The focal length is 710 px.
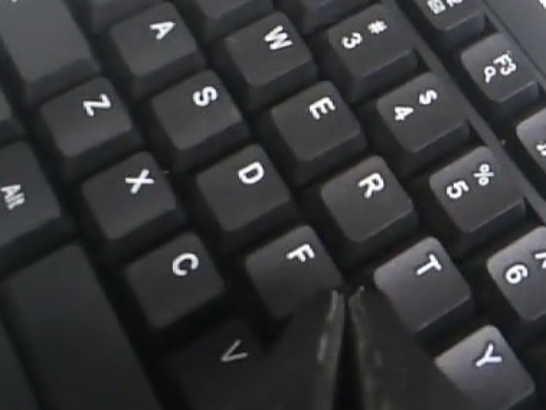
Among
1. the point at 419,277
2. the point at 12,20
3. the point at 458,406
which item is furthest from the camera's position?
the point at 12,20

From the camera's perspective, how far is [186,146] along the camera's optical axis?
0.140 metres

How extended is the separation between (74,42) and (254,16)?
0.122 ft

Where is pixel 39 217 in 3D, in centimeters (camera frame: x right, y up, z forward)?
(-4.3, -0.2, 13.8)

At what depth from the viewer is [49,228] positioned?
138mm

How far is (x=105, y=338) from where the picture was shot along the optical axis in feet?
0.428

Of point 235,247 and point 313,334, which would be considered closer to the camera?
point 313,334

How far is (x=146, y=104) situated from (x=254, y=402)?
0.080 m

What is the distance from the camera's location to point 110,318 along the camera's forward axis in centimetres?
13.1

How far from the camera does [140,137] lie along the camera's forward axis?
0.143 metres

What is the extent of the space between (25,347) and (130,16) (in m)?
0.069

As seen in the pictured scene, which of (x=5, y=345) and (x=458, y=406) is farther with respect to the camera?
(x=5, y=345)

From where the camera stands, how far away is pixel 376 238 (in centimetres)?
13.2

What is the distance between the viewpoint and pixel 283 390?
0.083 metres

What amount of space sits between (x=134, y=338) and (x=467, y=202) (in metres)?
0.066

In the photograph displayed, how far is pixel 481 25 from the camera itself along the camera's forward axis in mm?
145

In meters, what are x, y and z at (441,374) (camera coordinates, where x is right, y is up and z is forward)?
(0.021, -0.021, 0.086)

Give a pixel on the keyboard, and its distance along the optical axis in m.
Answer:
(238, 123), 0.141 m
